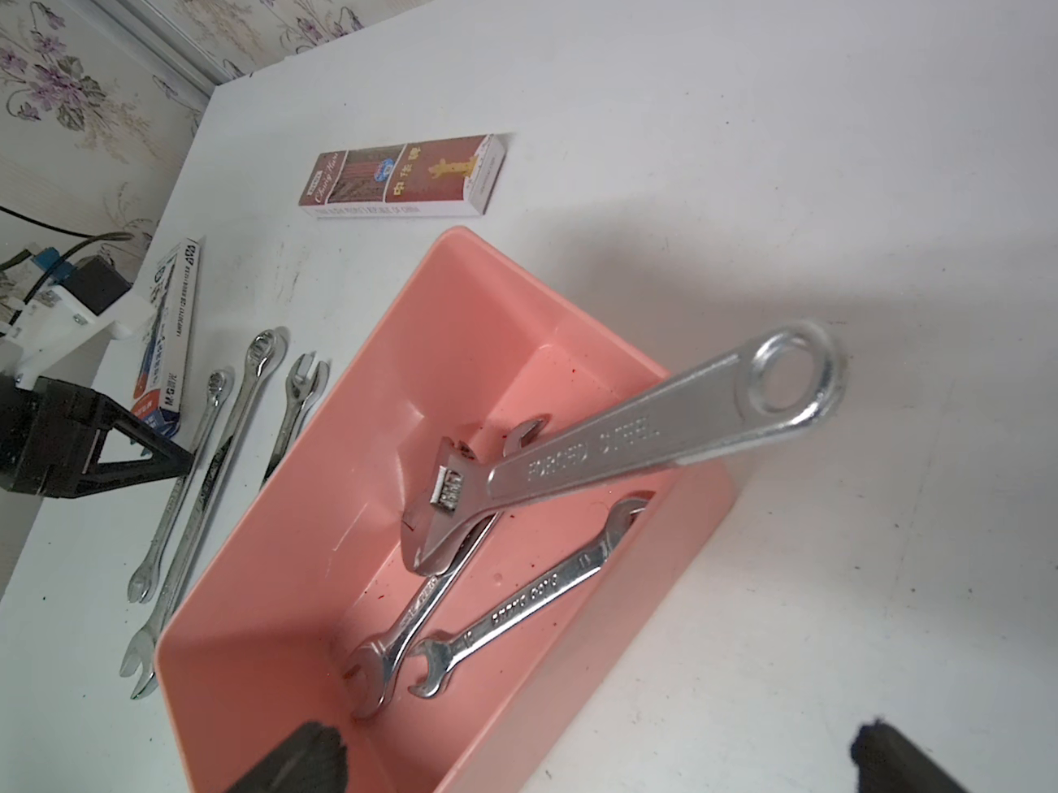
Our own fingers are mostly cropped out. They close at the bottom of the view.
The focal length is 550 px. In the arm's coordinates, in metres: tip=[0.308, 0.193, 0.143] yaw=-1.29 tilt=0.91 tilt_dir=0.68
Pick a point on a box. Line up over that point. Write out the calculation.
Box: pixel (429, 175)
Where the gripper would land: (743, 703)
Gap right in the picture ≈ -0.181 m
Gap up in the picture ≈ 0.308 m
Picture right, in the arm's axes = (cos(yaw), sin(yaw)) = (cos(-1.29), sin(-1.29)) = (0.277, -0.961)
Picture up, in the arm's axes = (-sin(yaw), cos(yaw)) = (0.961, 0.277)
Move = gap right · picture right + gap up · picture up = -0.181 · (0.277, -0.961) + 0.308 · (0.961, 0.277) = (0.246, 0.259) m
New position = tip + move = (0.308, 0.193) + (0.246, 0.259) = (0.554, 0.452) m
Distance to move = √(0.246² + 0.259²) = 0.357 m
Already lined up (within 0.02 m)? 0.357 ≥ 0.02, so no
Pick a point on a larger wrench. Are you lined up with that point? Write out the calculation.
Larger wrench: pixel (266, 348)
Where the gripper would land: (743, 703)
Gap right in the picture ≈ -0.337 m
Gap up in the picture ≈ 0.223 m
Picture right, in the arm's axes = (cos(yaw), sin(yaw)) = (cos(-1.29), sin(-1.29)) = (0.277, -0.961)
Picture up, in the arm's axes = (-sin(yaw), cos(yaw)) = (0.961, 0.277)
Move = gap right · picture right + gap up · picture up = -0.337 · (0.277, -0.961) + 0.223 · (0.961, 0.277) = (0.121, 0.386) m
New position = tip + move = (0.308, 0.193) + (0.121, 0.386) = (0.429, 0.579) m
Distance to move = √(0.121² + 0.386²) = 0.405 m
Lined up (within 0.02 m)? 0.405 ≥ 0.02, so no
